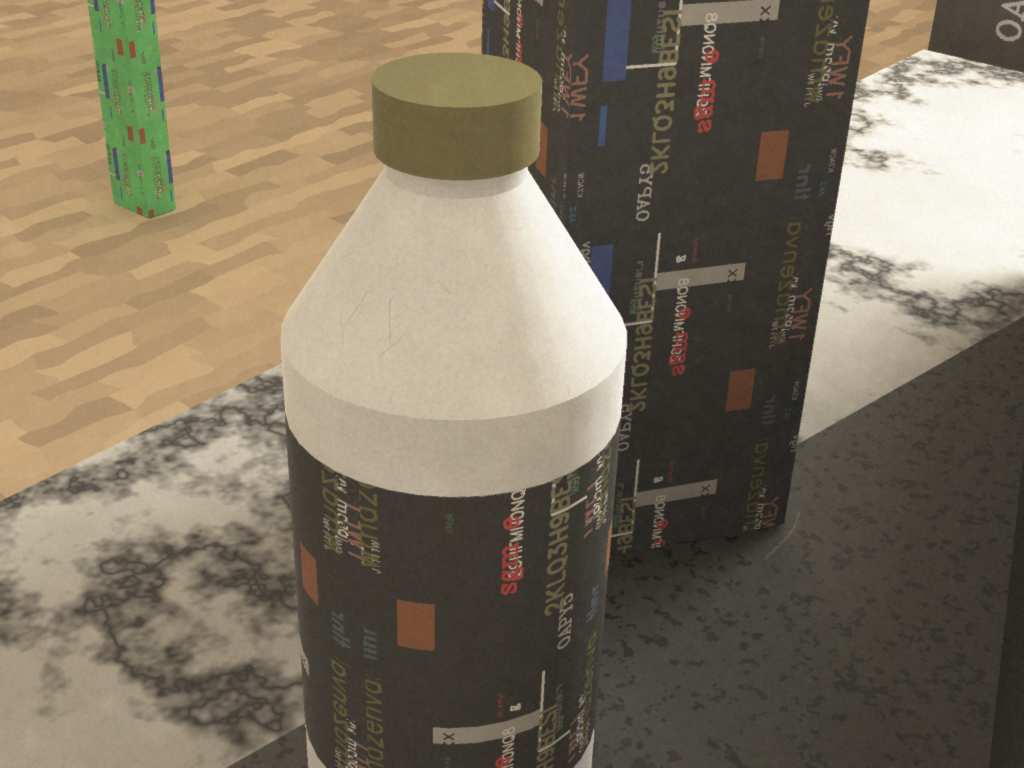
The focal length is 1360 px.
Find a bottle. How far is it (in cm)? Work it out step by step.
Pixel: (452, 444)
Opposite edges: (285, 409), (620, 409)
Span in the image = 620 - 285 = 335 px
Physical span ≈ 6.4 cm
Distance = focal length × physical span / span in the image = 1360 × 6.4 / 335 = 26.0 cm
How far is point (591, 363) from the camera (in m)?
0.248
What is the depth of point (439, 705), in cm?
27.1
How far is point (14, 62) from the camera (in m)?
3.235
